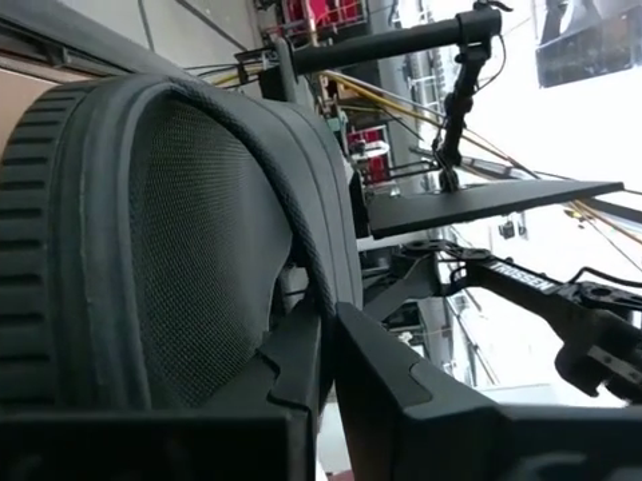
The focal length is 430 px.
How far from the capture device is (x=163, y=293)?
10.8cm

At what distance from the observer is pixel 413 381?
6.6 centimetres

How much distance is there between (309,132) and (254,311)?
0.061 m

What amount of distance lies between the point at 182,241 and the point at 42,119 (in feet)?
0.146

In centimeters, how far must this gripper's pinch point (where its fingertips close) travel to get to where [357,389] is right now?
3.5

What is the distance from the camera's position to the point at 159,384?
0.327 ft

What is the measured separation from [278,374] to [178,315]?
54 millimetres

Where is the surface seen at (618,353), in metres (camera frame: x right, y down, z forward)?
(0.224, 0.086, 0.344)

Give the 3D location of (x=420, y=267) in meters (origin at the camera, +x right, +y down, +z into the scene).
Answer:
(0.146, 0.041, 0.657)

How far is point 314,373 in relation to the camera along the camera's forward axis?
6.9 cm

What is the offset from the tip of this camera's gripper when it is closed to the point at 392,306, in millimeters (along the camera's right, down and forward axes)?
(99, 74, 516)

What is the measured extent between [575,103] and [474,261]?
10.596 feet

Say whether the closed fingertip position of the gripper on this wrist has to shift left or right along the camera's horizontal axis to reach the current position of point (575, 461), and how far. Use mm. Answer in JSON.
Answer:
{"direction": "right", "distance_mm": 21}

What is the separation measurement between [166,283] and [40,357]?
0.042 metres

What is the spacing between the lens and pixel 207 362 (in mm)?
116

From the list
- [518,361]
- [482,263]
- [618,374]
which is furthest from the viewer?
[518,361]

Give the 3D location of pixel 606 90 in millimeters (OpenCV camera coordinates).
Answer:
(1848, -978, 2980)

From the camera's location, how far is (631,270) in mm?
3490

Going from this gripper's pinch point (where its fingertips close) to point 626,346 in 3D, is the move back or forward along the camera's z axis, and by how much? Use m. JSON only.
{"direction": "forward", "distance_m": 0.234}

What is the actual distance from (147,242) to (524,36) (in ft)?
14.178

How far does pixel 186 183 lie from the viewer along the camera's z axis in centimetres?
11.9

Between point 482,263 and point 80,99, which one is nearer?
point 80,99

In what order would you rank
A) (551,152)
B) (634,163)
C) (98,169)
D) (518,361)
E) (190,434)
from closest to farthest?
1. (190,434)
2. (98,169)
3. (634,163)
4. (551,152)
5. (518,361)

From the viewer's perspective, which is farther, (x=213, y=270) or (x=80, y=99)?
(x=213, y=270)

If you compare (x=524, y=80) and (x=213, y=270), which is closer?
(x=213, y=270)

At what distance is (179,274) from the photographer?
114mm

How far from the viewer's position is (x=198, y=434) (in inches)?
1.32
